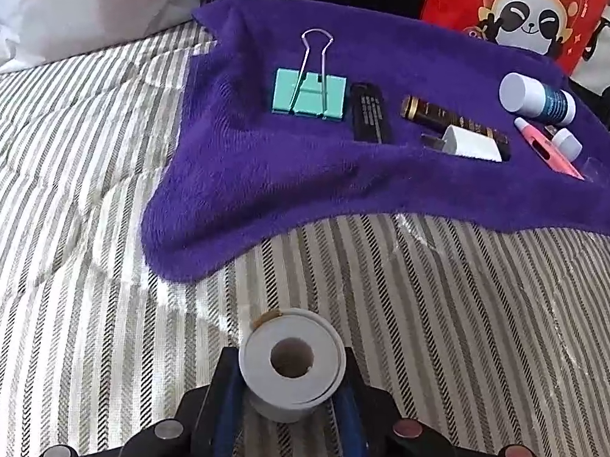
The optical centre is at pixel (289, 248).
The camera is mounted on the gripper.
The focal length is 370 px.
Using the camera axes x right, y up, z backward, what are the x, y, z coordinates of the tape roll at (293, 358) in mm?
(2, -28, -107)
